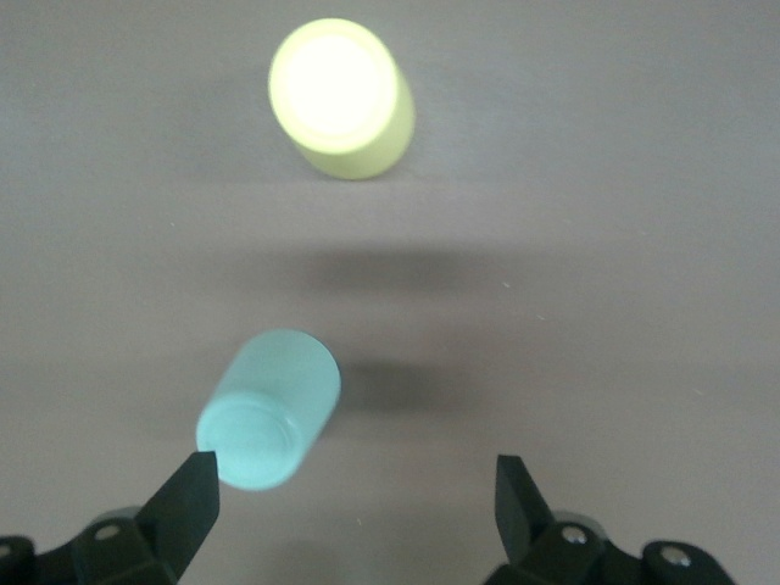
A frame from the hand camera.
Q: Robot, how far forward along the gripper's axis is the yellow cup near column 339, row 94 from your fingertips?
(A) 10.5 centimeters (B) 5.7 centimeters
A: B
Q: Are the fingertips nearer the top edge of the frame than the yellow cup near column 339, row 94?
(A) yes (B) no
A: B
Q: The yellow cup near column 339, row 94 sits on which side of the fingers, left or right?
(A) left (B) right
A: A
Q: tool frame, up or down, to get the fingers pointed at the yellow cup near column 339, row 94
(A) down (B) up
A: B
